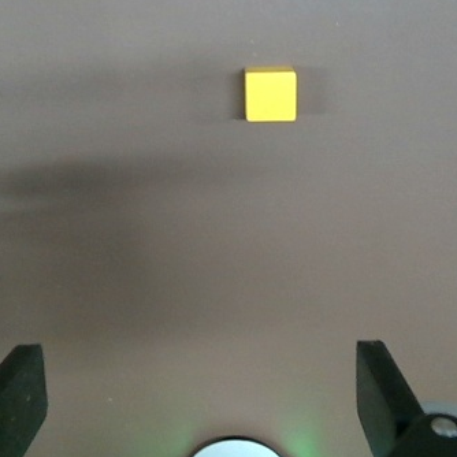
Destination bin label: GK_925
Question: What lateral offset do the fingertips have to make up to be aligned with the block at pixel (268, 96)?
Answer: right: 4.8 centimetres

Question: Need the vertical delta between the gripper's pointing axis and the block at pixel (268, 96) in tool coordinates.
Answer: up: 7.8 centimetres

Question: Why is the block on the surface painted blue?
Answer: It isn't blue; it's yellow.

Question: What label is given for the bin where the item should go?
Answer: GK_925

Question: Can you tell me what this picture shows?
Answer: A small yellow cube sits on a plain greyish-brown surface, with two dark gripper fingers at the lower corners and part of a round, pale object with a dark rim at the bottom edge.

Question: I need the approach-axis distance from the fingertips to the block at pixel (268, 96).
Answer: approximately 39.6 centimetres

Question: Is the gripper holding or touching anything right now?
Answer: No, the gripper is open and isn't holding anything.

